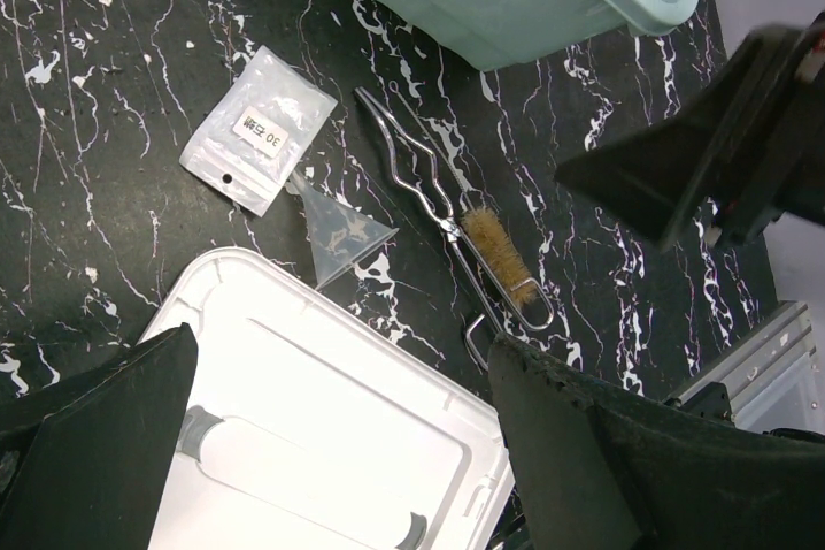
- Please say which is closer to the gripper's fingertips: the white lid near (353, 445) or the teal bin near (502, 31).
- the white lid
- To be placed on the teal bin near (502, 31), does the white packet near (248, 144) have to go down or up in the frame?
- up
- Which way, left or right, should the white packet near (248, 144) be dragged across the image to reach the teal bin near (502, 31)?
- right
- Is the gap between the gripper fingertips and the funnel near (346, 234) larger than 8 cm, measured in a straight line?
- yes
